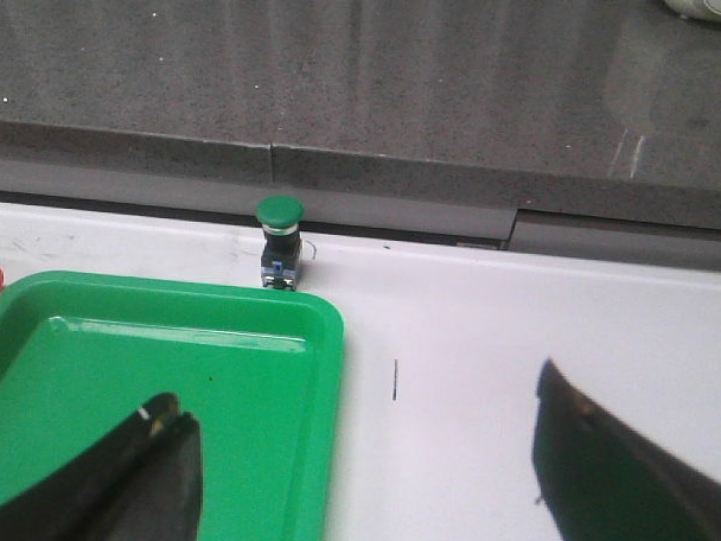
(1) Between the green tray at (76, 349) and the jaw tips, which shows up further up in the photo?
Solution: the green tray at (76, 349)
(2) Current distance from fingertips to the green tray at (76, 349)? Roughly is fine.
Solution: approximately 39 cm
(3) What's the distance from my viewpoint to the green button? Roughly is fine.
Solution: approximately 47 cm
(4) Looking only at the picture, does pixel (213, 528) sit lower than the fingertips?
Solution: yes
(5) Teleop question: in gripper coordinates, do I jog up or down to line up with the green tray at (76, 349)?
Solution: down
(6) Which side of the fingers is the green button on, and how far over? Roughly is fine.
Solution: left by 6 cm
